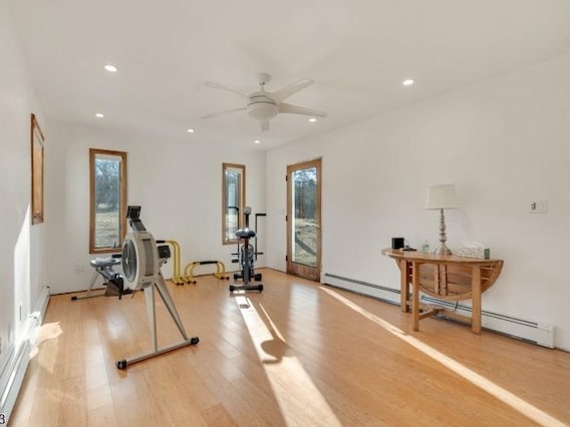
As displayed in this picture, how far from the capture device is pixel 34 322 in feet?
9.78

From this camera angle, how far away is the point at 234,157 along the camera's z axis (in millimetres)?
6602

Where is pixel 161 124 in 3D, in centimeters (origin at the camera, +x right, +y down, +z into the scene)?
(-200, -143, 490)

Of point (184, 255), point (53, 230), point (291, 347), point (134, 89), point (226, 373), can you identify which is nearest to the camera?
point (226, 373)

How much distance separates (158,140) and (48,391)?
4427 mm

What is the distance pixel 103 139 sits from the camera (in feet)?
16.7

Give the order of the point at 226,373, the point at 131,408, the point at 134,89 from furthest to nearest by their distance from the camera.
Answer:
the point at 134,89, the point at 226,373, the point at 131,408

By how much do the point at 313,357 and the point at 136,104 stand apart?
3692mm

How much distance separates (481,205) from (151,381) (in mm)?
3661

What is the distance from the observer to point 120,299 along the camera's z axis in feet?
14.6

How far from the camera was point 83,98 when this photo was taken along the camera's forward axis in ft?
12.4

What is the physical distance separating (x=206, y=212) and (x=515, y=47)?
5.16 metres

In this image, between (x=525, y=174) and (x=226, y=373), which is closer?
(x=226, y=373)

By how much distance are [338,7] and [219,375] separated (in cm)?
286

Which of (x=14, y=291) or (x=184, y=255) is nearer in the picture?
(x=14, y=291)

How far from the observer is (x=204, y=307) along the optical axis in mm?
4108

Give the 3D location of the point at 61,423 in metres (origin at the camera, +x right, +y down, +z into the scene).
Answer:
(-1.35, 1.27, 1.81)

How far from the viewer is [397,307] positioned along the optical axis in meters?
4.21

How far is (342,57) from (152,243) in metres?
2.41

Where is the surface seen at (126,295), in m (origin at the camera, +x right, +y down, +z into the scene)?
(-2.44, 1.26, 4.67)

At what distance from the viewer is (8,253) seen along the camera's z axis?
209cm

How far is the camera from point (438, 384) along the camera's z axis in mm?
2328

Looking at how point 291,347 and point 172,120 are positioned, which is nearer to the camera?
point 291,347
